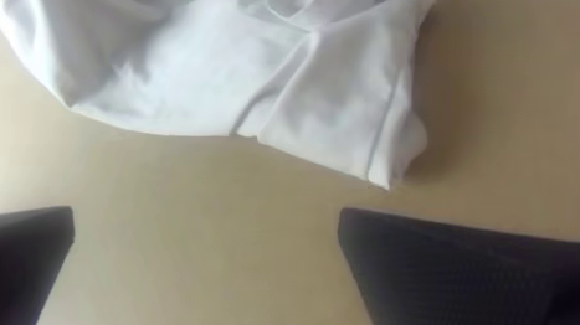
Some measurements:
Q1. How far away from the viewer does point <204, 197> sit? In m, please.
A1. 0.346 m

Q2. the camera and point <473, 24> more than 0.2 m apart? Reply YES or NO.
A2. YES

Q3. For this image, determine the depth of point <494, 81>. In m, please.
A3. 0.313 m

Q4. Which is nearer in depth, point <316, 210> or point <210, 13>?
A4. point <316, 210>

